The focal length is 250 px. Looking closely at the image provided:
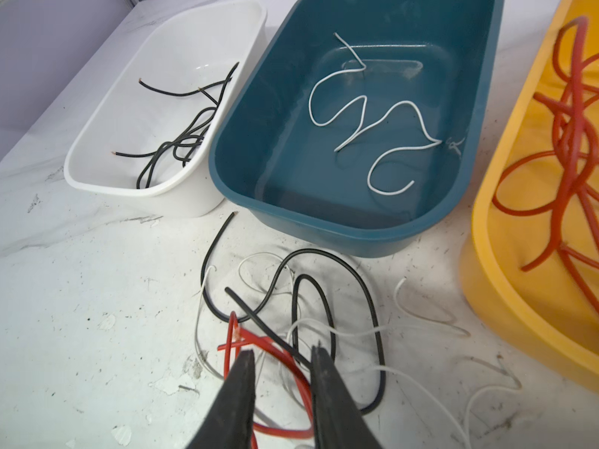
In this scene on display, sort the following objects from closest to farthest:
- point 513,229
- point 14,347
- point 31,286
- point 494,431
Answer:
point 494,431 → point 513,229 → point 14,347 → point 31,286

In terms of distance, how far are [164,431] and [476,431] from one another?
0.626 ft

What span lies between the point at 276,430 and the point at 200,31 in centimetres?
39.4

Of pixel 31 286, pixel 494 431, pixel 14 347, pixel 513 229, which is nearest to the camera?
pixel 494 431

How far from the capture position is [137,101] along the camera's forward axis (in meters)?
0.282

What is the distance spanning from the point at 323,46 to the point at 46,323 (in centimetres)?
39.0

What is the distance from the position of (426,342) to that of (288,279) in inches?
3.79

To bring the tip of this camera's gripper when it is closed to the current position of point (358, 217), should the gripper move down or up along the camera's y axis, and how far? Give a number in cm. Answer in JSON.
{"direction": "up", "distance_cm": 5.3}

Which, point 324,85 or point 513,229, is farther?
point 324,85

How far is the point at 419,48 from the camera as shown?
256mm

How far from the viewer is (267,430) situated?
15.8 centimetres

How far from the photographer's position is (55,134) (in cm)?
37.7

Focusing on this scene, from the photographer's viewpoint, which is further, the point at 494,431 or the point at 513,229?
the point at 513,229

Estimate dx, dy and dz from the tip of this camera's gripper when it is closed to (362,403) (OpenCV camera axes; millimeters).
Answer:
(46, 52, 61)

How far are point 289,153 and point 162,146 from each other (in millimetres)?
150

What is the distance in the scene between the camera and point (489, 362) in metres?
0.154

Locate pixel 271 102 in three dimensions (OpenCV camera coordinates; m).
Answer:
(-0.027, -0.106, 0.229)

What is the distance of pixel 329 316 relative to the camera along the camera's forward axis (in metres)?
0.178

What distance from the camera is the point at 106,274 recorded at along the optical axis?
238 millimetres

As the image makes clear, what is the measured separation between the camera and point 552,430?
13.9 cm

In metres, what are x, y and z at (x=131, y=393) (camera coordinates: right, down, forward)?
(-0.128, 0.121, 0.186)

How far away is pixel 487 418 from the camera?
144 mm

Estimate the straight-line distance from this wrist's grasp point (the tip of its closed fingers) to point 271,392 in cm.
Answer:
9.2

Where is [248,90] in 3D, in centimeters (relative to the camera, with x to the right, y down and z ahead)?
(-4.3, -10.3, 20.1)

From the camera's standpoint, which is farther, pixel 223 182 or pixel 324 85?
pixel 324 85

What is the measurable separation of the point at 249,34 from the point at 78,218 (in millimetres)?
291

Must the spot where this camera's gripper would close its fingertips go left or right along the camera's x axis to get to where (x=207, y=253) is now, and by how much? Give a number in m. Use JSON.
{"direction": "left", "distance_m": 0.073}
